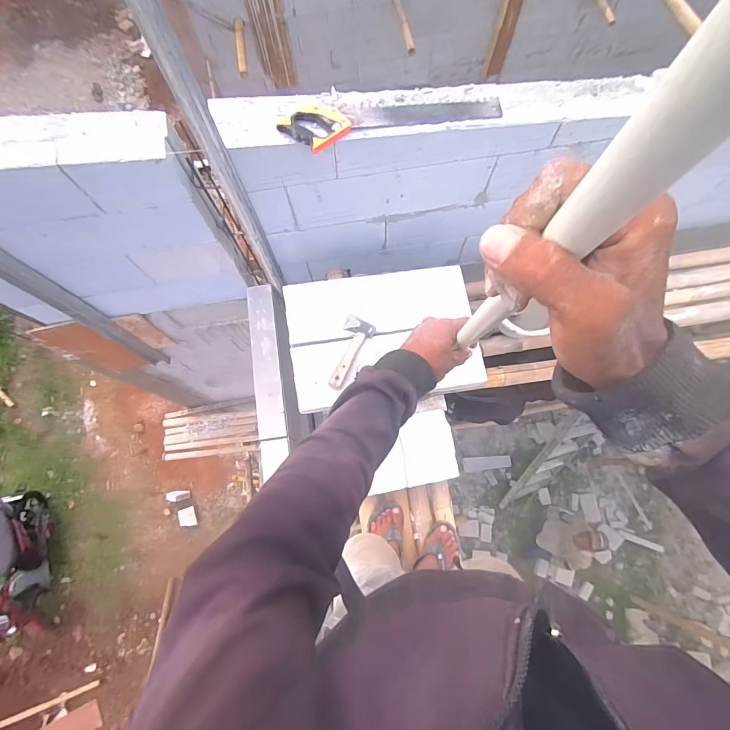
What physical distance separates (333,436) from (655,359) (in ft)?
0.868

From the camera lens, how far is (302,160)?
1037 mm

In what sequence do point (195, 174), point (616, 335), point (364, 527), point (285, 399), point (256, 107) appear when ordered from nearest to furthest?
point (616, 335) → point (256, 107) → point (195, 174) → point (364, 527) → point (285, 399)

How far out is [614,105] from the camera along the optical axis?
1.064 metres

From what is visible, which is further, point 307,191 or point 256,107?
point 307,191

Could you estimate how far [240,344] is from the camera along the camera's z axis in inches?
82.61

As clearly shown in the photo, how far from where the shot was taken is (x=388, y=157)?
1.089 meters

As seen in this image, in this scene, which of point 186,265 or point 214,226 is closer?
point 214,226

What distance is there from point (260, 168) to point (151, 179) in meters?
0.273

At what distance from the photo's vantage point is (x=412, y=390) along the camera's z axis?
0.449 metres

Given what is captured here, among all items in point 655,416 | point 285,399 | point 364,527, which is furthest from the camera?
point 285,399

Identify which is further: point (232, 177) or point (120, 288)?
point (120, 288)

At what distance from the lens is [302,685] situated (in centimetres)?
21.8

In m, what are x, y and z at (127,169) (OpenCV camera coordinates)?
(-0.581, -0.479, 1.000)

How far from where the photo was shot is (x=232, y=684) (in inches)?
8.30

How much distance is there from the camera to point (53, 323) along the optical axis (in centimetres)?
172.4

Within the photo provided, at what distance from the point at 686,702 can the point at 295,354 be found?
1131 mm

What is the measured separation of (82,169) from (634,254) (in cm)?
119.5

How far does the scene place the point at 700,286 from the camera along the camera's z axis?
1.504 metres

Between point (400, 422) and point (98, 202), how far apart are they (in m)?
1.058

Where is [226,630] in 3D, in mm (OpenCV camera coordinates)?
(-79, 152, 234)

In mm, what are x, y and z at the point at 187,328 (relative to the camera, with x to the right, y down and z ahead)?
(-788, -161, 1811)

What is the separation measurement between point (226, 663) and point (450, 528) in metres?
1.107
